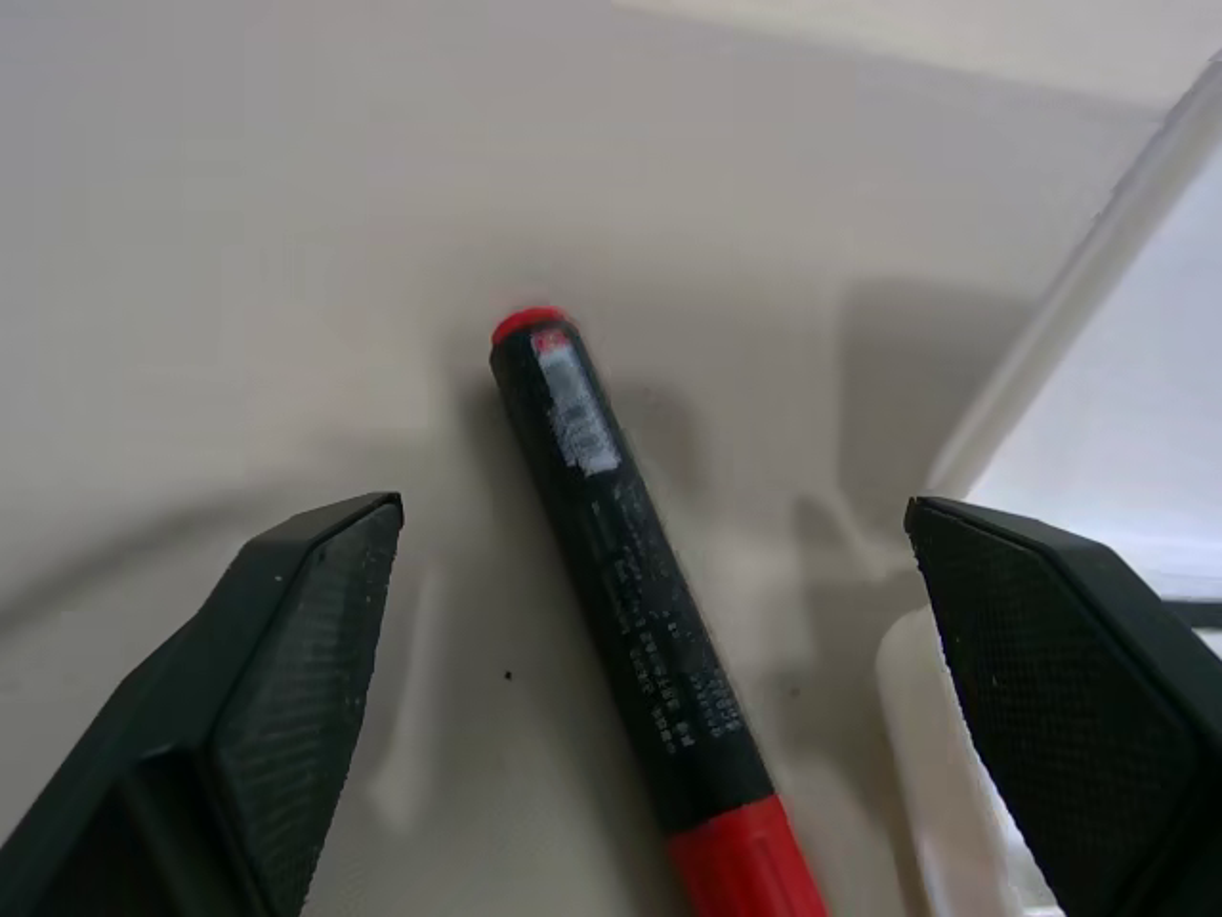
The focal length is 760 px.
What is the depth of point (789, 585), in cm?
12.8
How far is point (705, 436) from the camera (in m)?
0.138
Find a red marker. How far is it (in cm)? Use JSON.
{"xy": [632, 633], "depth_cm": 10.8}
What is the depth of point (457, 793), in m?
0.101
